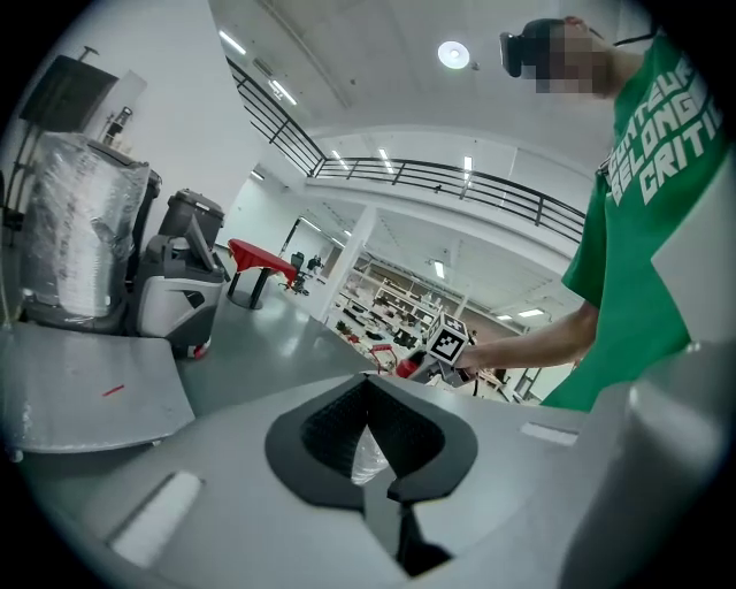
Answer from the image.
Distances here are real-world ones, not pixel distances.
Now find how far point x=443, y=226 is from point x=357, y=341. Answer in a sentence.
A straight line from point x=357, y=341 to point x=443, y=226 would be 2480 millimeters long.

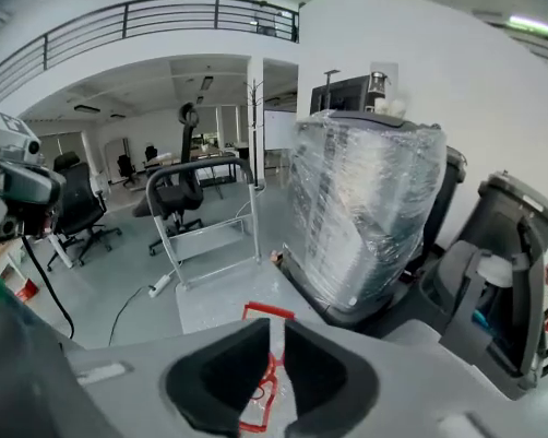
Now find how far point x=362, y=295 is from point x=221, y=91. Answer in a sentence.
A straight line from point x=221, y=91 to point x=362, y=295 would be 6752 millimeters long.

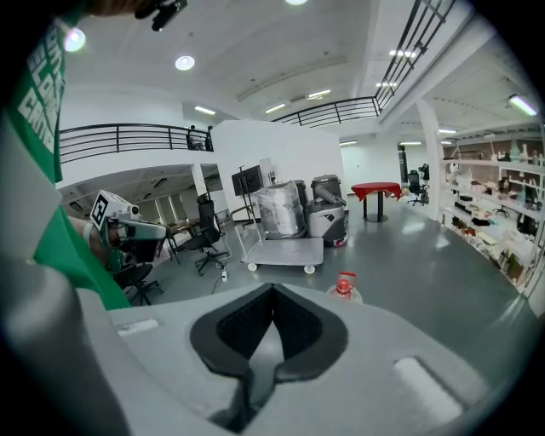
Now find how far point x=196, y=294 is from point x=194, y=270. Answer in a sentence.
A straight line from point x=194, y=270 to point x=196, y=294 would be 726 millimeters long.

